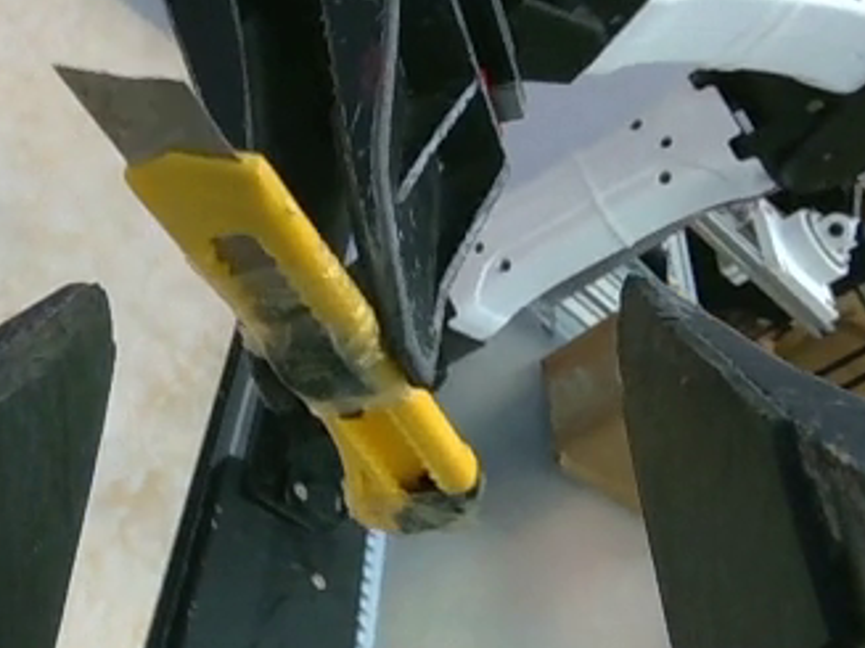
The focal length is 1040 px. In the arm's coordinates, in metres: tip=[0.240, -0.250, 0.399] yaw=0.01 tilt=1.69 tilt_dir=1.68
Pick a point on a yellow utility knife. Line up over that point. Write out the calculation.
Yellow utility knife: pixel (223, 207)
Spot straight below the gripper: left of the picture
Gap right in the picture ≈ -0.019 m (as if seen from straight overhead; perspective puts the point's pixel right of the landing spot)
Gap up in the picture ≈ 0.017 m
Picture right, in the arm's axes = (cos(yaw), sin(yaw)) = (cos(0.01), sin(0.01)) = (1.000, 0.010)
Picture up, in the arm's axes = (-sin(yaw), cos(yaw)) = (-0.010, 1.000)
Move = gap right × picture right + gap up × picture up = -0.019 × (1.000, 0.010) + 0.017 × (-0.010, 1.000) = (-0.019, 0.017) m
New position = tip + move = (0.240, -0.250) + (-0.019, 0.017) = (0.221, -0.233) m
Distance to move = √((-0.019)² + 0.017²) = 0.025 m
Lined up to begin with (within 0.02 m)? 0.025 ≥ 0.02, so no
